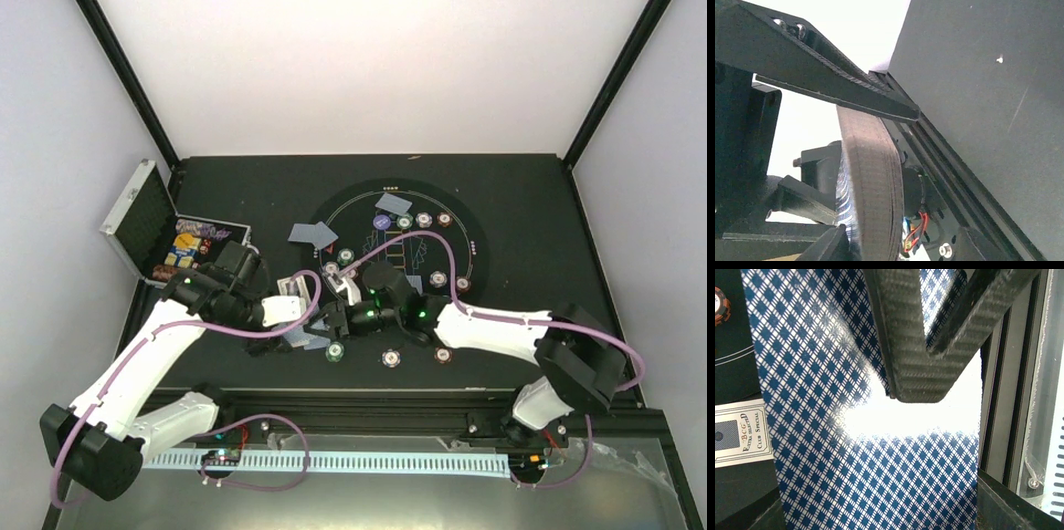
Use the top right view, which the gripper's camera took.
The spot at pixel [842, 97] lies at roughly 10.7 cm from the camera.
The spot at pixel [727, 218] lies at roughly 12.7 cm from the camera.
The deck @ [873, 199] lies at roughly 8.1 cm from the camera.
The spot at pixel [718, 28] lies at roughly 9.1 cm from the camera.
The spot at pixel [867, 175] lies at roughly 8.2 cm from the camera.
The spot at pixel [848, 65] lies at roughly 13.5 cm from the camera.
